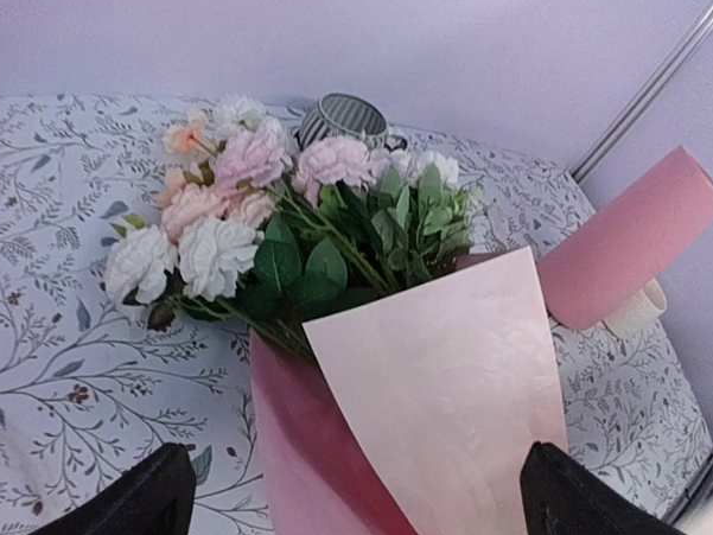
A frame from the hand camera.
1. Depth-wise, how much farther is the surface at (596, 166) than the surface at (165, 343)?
54 centimetres.
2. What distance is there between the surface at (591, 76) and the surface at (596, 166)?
27 centimetres.
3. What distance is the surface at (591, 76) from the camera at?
62 centimetres.
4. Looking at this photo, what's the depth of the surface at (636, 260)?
39 centimetres.
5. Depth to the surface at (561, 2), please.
48 centimetres.
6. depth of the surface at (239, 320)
34 centimetres.
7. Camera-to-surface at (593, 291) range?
45 centimetres.
